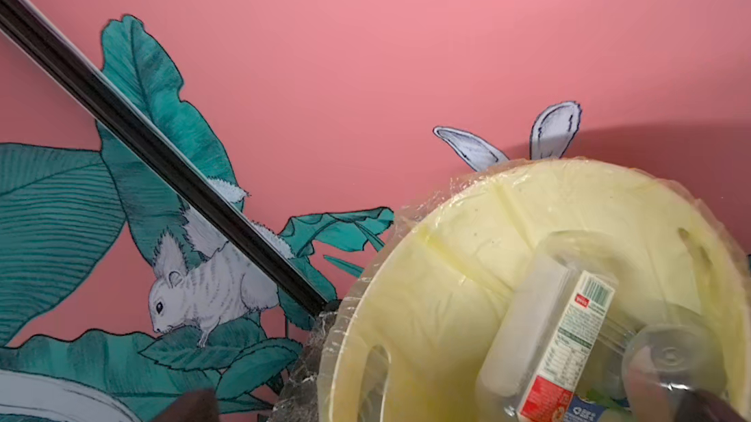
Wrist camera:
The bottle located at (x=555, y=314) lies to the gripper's right.
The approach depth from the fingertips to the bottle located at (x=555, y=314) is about 8.2 in.
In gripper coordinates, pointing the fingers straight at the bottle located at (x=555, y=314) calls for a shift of 3.4 in to the right and 7.3 in down.
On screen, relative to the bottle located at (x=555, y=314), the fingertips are lower.
